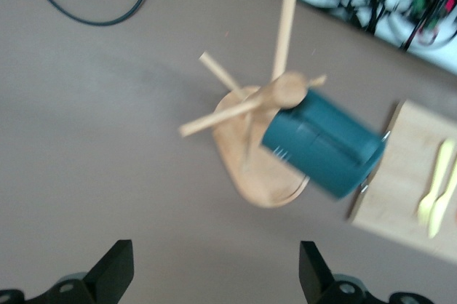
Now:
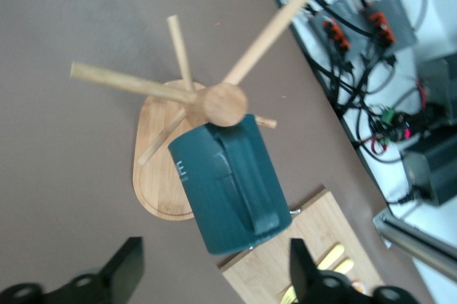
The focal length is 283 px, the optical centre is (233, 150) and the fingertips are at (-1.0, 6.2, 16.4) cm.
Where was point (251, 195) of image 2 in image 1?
[342, 141]
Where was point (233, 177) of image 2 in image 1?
[321, 136]
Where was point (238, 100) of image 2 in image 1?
[297, 79]
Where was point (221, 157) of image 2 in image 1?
[302, 129]
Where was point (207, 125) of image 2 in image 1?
[280, 111]
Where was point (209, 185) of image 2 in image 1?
[308, 152]
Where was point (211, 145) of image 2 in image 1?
[291, 124]
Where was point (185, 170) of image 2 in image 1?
[286, 150]
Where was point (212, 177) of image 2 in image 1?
[305, 145]
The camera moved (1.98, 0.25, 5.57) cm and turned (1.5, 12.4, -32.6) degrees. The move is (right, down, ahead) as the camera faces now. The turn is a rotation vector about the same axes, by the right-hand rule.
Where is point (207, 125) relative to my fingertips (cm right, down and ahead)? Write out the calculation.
In image 1: (280, 111)
Lens distortion: small
With the camera's turn undone = (280, 111) rotated by (-1.5, -12.4, 32.6) degrees = (233, 133)
Shift in x = 233 - 207 = 26 px
Pixels from centre = 233 - 233 = 0 px
Depth = (focal length × move right - pixels from centre × move ahead) / shift = (283 × 1.98 - 0 × 5.57) / 26 = (560.34 - 0) / 26 = 560.34 / 26 = 21.6 cm
Right of the camera = (x - centre x) × depth / focal length = (207 - 233) × 21.6 / 283 = -2.0 cm
Down from the camera = (y - centre y) × depth / focal length = (125 - 150) × 21.6 / 283 = -1.9 cm
From the fingertips = (right, down, depth) - fingertips = (-2.0, -1.9, 21.6) - (-1.0, 6.2, 16.4) = (-1.0, -8.1, 5.2) cm
Would closing now pinch that exact spot? no
